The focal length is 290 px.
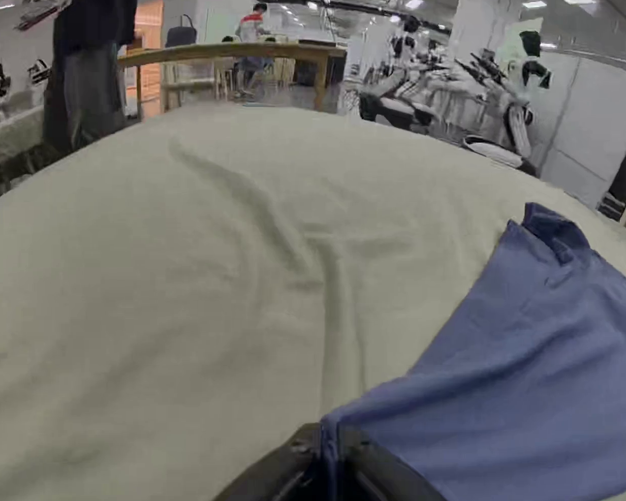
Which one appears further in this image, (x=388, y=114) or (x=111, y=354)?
(x=388, y=114)

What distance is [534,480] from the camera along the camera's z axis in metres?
0.092

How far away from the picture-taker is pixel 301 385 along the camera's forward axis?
5.76 inches

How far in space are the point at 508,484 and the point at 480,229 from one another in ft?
1.038

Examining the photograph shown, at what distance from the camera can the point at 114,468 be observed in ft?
0.304

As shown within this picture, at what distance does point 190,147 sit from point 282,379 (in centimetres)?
47.9

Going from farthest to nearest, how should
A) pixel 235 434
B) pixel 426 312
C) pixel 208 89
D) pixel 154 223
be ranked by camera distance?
pixel 208 89 > pixel 154 223 > pixel 426 312 > pixel 235 434

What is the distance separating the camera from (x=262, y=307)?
19.1 cm

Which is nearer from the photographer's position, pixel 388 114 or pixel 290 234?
pixel 290 234

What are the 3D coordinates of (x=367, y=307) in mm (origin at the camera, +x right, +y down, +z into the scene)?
(38, 40, 199)

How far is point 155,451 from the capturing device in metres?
0.105

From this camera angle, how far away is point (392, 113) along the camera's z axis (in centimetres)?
323.8

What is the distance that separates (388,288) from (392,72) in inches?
148.93

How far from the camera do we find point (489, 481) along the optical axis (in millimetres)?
97

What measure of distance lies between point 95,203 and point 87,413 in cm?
28.3

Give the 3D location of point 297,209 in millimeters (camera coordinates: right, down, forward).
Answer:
(-17, -45, 311)

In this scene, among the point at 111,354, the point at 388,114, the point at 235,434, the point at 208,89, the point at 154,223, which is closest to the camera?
the point at 235,434

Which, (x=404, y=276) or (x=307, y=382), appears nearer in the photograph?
(x=307, y=382)

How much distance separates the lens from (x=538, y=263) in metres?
0.280

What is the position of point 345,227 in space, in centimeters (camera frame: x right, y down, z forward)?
(3.2, -2.4, 28.9)

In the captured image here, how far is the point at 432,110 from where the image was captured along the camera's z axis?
4.055m

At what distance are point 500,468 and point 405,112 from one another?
12.338ft

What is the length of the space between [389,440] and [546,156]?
3.746 meters
